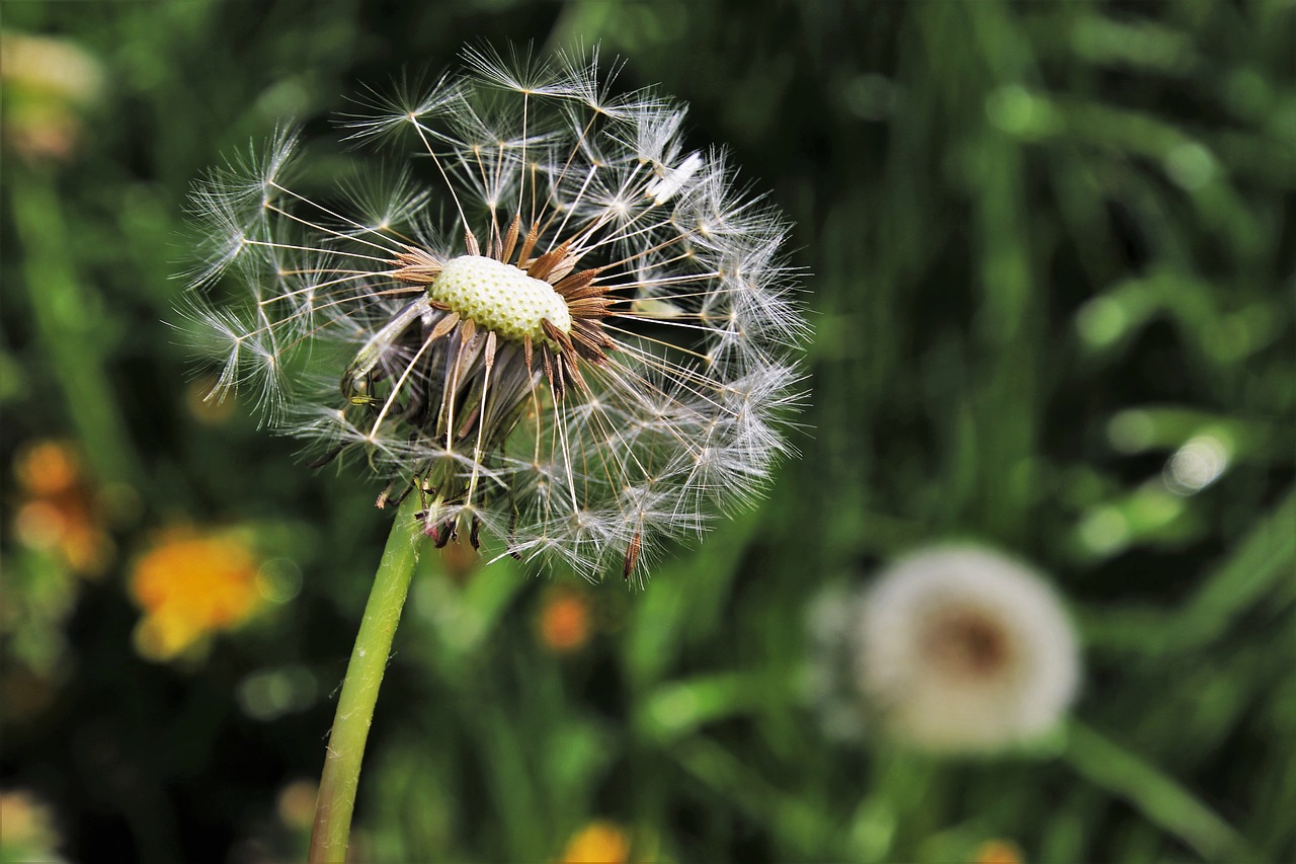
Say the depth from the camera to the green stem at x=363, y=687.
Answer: ~102 mm
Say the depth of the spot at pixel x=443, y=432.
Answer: ~113 mm
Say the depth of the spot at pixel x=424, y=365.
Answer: ~114 mm
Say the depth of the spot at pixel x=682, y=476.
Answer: ~134 mm
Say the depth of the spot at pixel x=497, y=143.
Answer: ~152 mm
